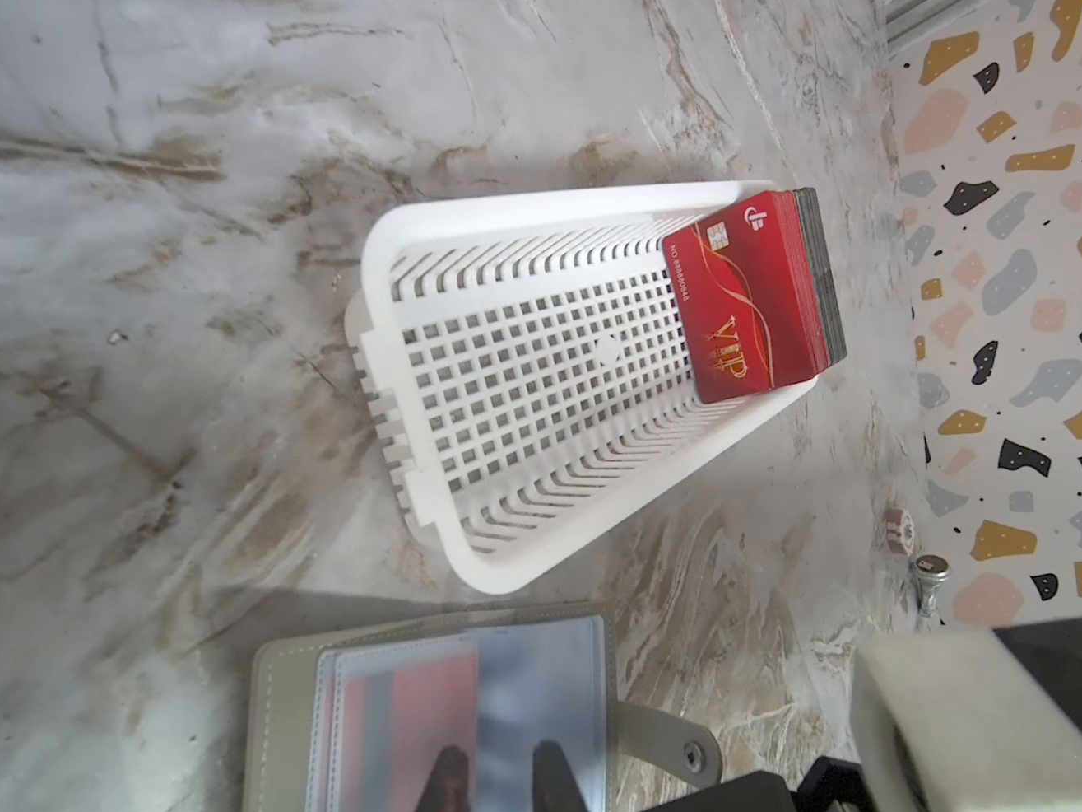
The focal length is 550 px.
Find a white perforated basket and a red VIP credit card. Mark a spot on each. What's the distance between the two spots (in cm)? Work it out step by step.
White perforated basket: pixel (513, 321), depth ~ 22.1 cm
Red VIP credit card: pixel (749, 259), depth ~ 27.2 cm
Difference in the image plane ~ 12.4 cm
Depth difference = 27.2 - 22.1 = 5.1 cm
Straight-line distance = sqrt(difference in the image plane**2 + depth difference**2) = sqrt(12.4**2 + 5.1**2) = 13.4 cm
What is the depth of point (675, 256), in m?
0.289
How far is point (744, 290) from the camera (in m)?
0.278
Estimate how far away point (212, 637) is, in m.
0.149
